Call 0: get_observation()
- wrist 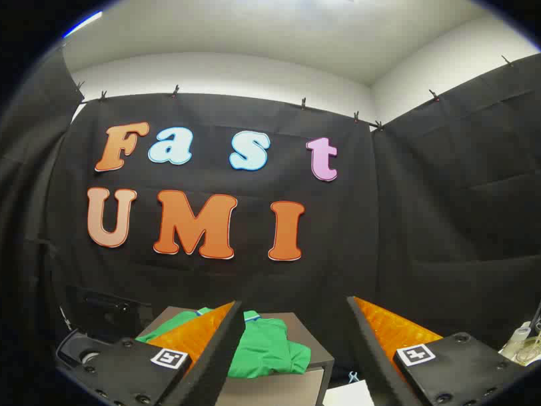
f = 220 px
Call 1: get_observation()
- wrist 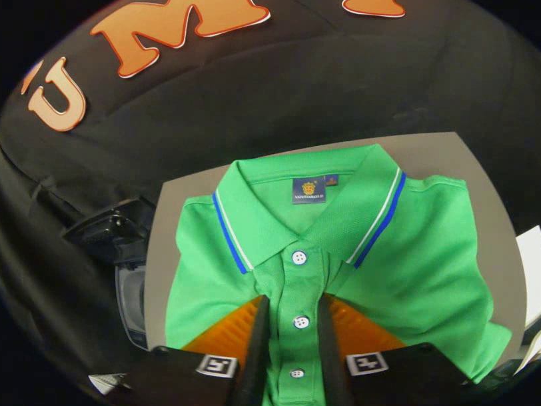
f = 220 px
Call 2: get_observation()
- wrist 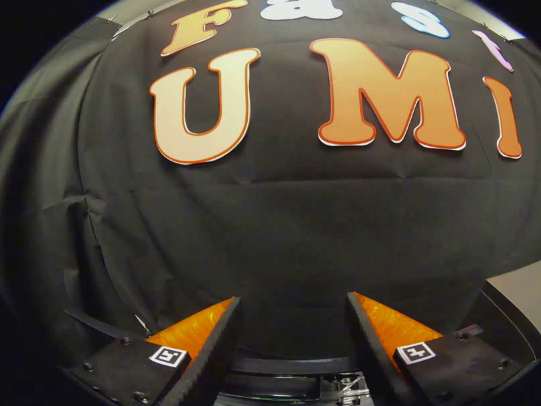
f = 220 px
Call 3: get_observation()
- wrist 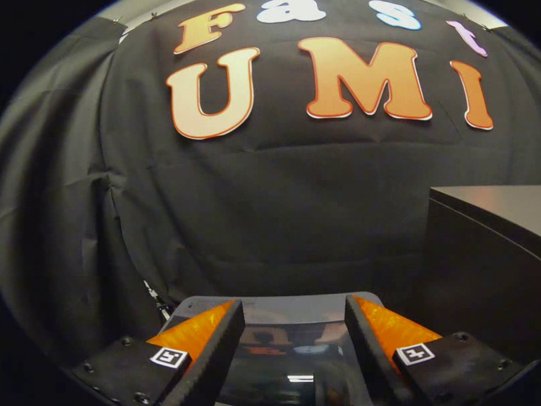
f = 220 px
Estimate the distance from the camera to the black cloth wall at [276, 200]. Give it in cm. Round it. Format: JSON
{"estimate_cm": 62}
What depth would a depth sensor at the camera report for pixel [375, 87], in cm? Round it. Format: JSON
{"estimate_cm": 48}
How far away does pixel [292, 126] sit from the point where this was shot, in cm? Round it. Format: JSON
{"estimate_cm": 56}
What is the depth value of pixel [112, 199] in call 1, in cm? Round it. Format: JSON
{"estimate_cm": 89}
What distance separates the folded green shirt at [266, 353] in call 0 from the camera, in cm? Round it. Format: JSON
{"estimate_cm": 32}
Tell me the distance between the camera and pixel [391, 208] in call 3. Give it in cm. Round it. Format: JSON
{"estimate_cm": 56}
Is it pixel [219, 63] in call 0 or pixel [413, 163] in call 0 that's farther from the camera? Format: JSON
{"estimate": "pixel [219, 63] in call 0"}
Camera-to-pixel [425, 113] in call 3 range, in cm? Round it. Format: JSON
{"estimate_cm": 47}
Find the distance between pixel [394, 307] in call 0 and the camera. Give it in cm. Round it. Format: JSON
{"estimate_cm": 100}
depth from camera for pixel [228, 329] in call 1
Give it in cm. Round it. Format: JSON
{"estimate_cm": 10}
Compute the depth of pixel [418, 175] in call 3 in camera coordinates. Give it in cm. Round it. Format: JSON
{"estimate_cm": 52}
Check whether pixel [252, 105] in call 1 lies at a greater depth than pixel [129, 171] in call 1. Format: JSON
{"estimate": false}
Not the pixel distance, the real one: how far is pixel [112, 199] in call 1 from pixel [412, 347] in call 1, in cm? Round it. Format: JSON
{"estimate_cm": 119}
